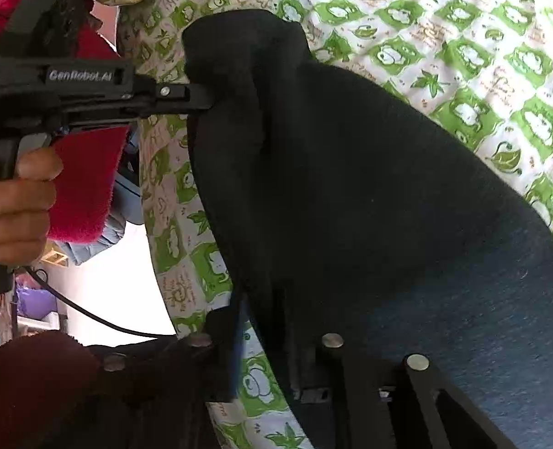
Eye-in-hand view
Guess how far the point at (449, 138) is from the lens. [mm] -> 130 millimetres
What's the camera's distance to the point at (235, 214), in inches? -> 5.5 inches
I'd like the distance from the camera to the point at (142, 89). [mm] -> 128 millimetres
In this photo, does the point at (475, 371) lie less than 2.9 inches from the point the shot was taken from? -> No
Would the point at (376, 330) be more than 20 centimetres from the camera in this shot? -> No
